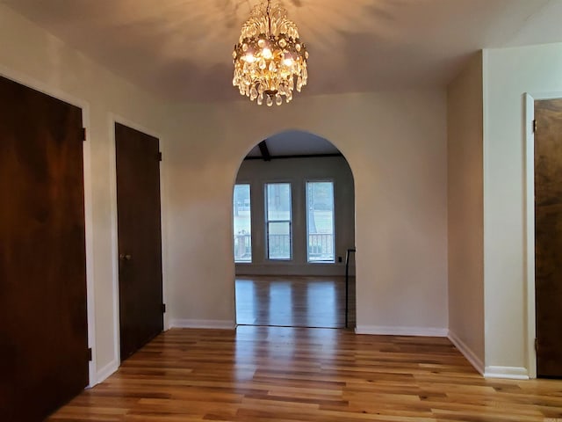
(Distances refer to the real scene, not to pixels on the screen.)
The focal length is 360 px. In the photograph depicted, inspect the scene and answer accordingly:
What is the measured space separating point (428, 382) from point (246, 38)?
8.62 ft

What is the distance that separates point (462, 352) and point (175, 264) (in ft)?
9.67

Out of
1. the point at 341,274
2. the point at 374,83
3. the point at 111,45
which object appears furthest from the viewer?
the point at 341,274

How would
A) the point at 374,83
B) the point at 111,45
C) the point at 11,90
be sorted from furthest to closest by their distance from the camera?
the point at 374,83 → the point at 111,45 → the point at 11,90

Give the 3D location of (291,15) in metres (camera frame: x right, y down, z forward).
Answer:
(0.06, -1.16, 2.13)

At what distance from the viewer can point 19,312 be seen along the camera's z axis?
6.88ft

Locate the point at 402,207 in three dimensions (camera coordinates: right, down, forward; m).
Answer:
(1.23, -0.04, 3.63)

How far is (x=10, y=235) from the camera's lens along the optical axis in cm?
203

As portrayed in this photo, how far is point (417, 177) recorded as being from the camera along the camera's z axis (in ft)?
11.8

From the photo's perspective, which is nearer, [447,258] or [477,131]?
[477,131]

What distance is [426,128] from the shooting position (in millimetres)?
3580

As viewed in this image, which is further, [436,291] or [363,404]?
[436,291]

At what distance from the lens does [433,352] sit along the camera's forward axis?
322 centimetres

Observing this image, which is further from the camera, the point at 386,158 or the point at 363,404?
the point at 386,158

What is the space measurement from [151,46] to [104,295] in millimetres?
1918

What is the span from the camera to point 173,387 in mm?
2664

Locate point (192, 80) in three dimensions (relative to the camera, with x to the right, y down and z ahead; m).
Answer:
(-0.79, -1.16, 3.21)

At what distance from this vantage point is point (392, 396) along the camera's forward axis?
249cm

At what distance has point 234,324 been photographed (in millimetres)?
3939

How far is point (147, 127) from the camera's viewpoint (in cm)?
354

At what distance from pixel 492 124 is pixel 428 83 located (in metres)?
0.93

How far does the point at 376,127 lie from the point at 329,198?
3700mm

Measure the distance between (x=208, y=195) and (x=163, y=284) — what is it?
41.4 inches
